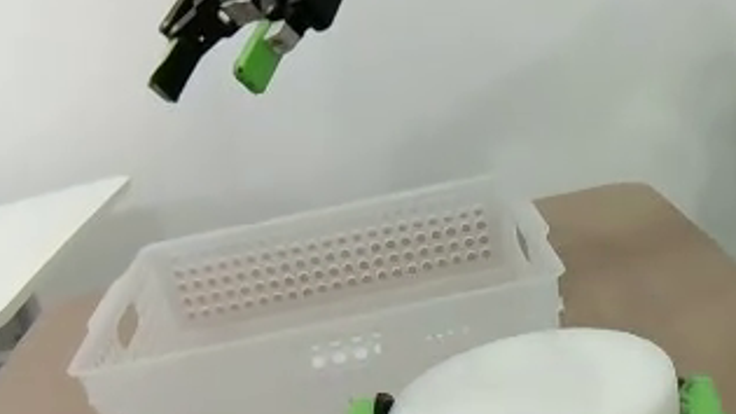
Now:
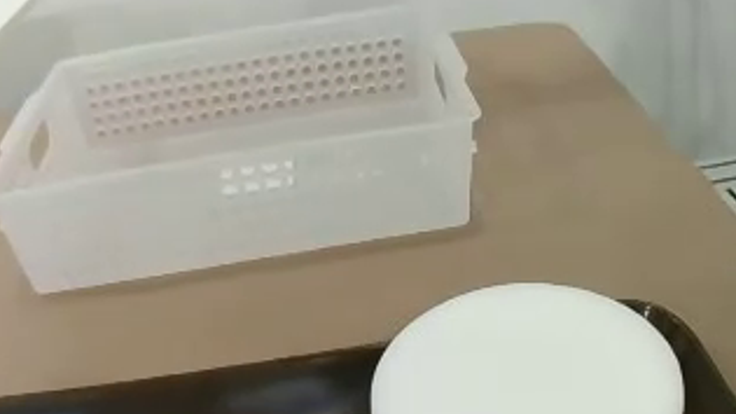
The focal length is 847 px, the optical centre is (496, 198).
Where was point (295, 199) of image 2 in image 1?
[385, 366]
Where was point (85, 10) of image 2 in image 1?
[171, 202]
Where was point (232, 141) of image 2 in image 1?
[321, 317]
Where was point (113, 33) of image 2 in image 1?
[200, 224]
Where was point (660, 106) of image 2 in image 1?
out of view
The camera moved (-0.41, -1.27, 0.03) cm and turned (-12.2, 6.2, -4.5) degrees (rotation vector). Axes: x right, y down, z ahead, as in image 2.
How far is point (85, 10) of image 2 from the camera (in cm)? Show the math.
In image 1: (171, 202)
Lens distortion: too large to triangulate
Depth by eye ≈ 127.9 cm
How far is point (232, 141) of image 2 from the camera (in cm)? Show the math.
In image 1: (321, 317)
Lens distortion: too large to triangulate
Depth by eye ≈ 60.1 cm
